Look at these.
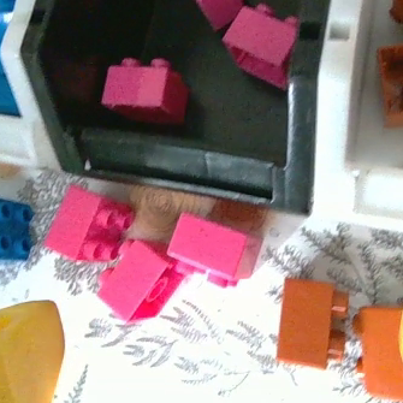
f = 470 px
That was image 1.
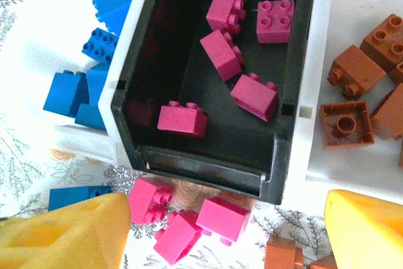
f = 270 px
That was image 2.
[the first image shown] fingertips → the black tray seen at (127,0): 0.19 m
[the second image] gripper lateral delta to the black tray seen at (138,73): Left 0.06 m
